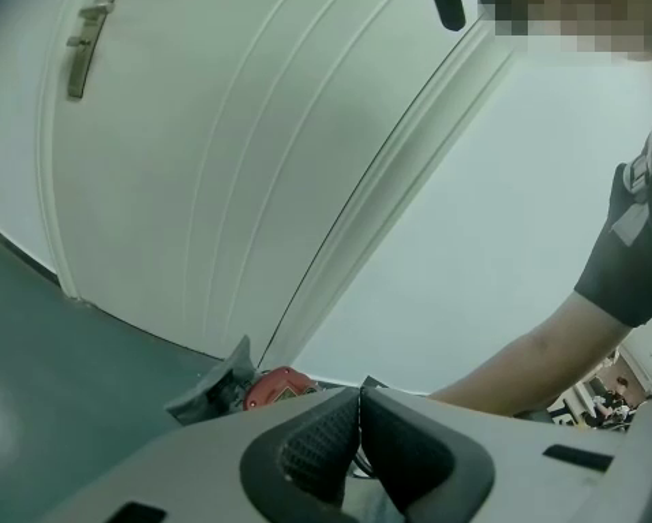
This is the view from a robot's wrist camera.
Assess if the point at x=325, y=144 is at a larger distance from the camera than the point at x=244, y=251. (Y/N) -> N.
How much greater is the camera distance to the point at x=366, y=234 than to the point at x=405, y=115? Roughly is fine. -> About 129 millimetres.
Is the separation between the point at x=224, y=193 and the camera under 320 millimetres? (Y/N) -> N.
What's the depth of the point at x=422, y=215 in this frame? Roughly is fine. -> About 444 millimetres.
